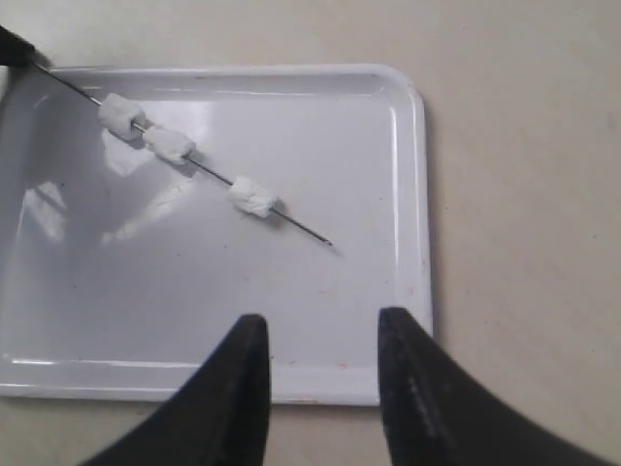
Q: Suppose the image were accidentally flipped top-to-bottom. On which side of centre would the white tray at pixel [118, 265] then be, left or right?
A: Left
Q: On a centred gripper, which side is a bumper pad against the white tray at pixel [118, 265] least needed, left or right?
A: Right
